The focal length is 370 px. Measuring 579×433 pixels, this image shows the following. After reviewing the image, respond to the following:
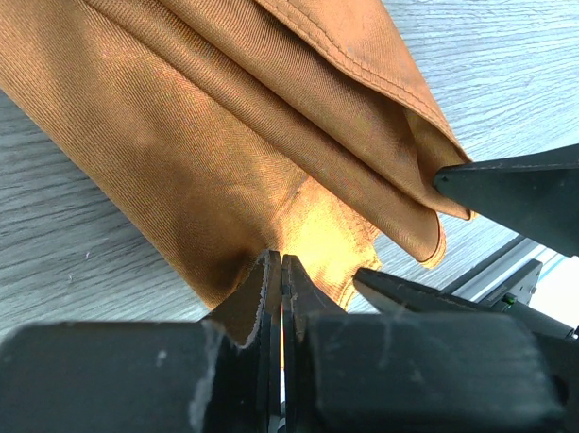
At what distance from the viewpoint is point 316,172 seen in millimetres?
128

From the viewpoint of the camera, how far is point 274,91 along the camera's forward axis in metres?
0.111

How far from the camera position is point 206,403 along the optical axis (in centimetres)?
3.3

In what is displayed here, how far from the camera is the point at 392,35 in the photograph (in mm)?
126

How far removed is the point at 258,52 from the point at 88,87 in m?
0.044

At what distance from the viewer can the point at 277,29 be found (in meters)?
0.101

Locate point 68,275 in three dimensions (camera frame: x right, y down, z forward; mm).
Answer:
(-65, 18, 109)

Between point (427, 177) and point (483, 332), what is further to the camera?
point (427, 177)

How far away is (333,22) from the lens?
0.355ft

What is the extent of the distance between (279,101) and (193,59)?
2.9cm

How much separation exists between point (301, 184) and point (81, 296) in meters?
0.086

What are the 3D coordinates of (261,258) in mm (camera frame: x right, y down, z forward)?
(-11, 16, 139)

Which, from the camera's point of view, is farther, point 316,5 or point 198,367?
point 316,5

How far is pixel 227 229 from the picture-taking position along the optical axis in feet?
0.427

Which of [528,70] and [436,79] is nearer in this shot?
[436,79]

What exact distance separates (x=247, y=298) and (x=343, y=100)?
0.069 metres

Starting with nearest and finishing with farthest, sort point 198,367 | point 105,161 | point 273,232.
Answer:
point 198,367
point 105,161
point 273,232

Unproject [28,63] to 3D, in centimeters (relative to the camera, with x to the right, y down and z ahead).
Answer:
(-5.5, -3.3, 7.8)

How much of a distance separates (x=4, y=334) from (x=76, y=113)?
67 millimetres

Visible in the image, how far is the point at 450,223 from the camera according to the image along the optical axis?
0.253m

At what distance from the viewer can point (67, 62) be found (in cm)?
8.3

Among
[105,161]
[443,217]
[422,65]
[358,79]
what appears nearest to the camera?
[105,161]

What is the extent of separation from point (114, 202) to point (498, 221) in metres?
0.145
